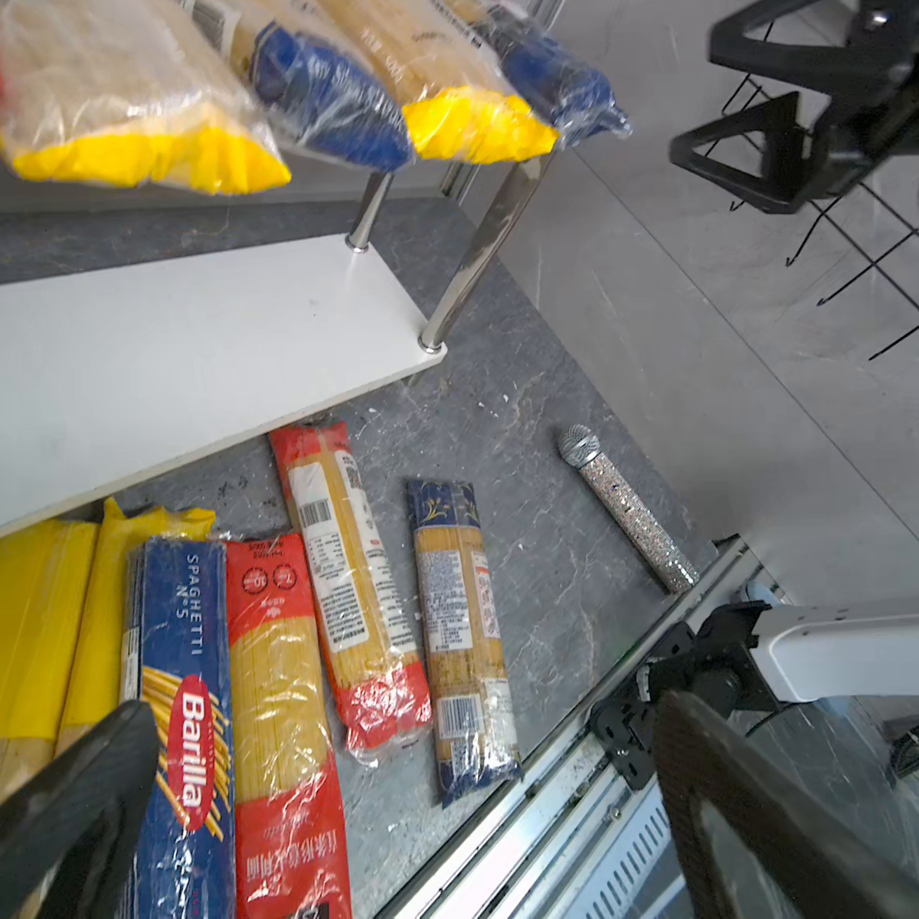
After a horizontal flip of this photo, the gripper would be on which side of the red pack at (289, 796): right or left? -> left
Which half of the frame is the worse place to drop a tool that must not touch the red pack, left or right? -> left
